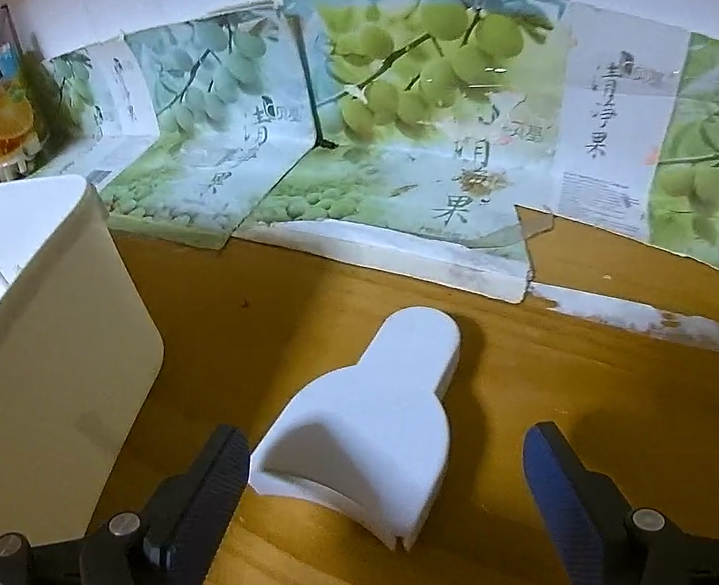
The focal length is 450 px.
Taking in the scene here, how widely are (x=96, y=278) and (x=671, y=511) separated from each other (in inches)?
8.53

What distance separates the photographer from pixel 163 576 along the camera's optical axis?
61mm

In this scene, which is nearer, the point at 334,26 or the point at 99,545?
the point at 99,545

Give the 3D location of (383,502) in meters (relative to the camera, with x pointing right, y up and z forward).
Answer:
(0.006, -0.059, 0.116)

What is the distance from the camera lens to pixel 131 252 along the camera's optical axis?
0.25 meters

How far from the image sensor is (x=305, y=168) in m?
0.28

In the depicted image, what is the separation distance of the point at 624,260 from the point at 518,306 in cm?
6.6

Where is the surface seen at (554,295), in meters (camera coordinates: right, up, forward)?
(0.085, -0.001, 0.186)

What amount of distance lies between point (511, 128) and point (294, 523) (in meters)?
0.22

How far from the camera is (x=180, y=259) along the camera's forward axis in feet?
0.77

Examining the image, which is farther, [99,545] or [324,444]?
[324,444]

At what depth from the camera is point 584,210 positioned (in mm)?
219

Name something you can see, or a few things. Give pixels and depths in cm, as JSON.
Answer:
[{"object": "basket", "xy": [15, 321], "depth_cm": 10.4}]

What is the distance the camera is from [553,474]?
0.09 m

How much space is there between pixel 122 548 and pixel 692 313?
0.23m

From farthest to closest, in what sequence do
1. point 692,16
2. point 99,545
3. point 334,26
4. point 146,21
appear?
point 146,21 > point 334,26 > point 692,16 > point 99,545

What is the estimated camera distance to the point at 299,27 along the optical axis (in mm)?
235

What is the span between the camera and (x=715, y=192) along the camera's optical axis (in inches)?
7.54
